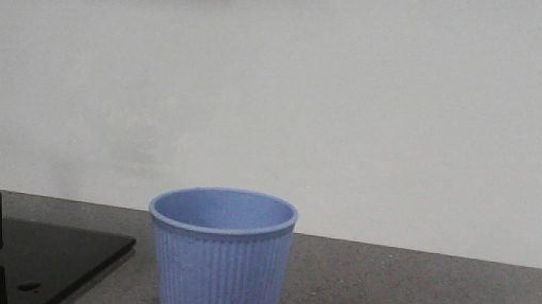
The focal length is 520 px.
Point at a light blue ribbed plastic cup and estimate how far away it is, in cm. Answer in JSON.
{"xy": [222, 238], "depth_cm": 25.0}
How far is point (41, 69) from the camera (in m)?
0.590
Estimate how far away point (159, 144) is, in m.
0.589
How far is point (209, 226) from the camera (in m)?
0.320
